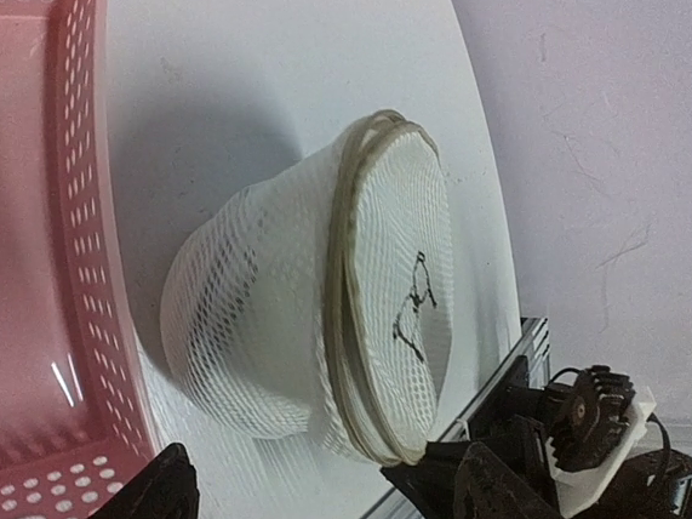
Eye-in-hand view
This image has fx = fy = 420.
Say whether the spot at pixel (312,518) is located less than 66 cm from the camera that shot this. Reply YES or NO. YES
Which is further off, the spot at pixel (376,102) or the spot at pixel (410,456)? spot at pixel (376,102)
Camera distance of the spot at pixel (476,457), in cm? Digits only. 8.8
